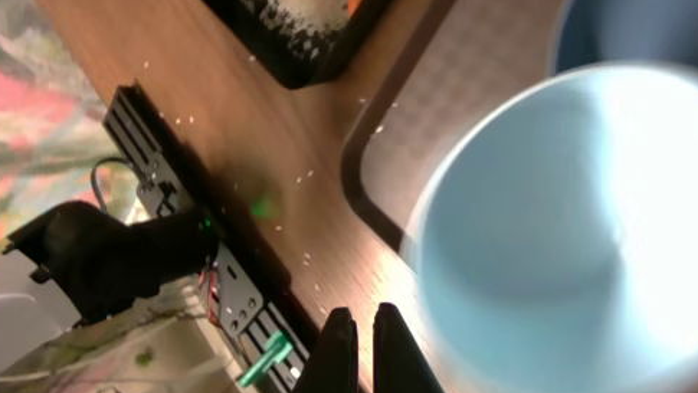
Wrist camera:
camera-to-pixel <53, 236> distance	366 millimetres.
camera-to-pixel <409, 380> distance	70 millimetres.
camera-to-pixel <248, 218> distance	473 millimetres.
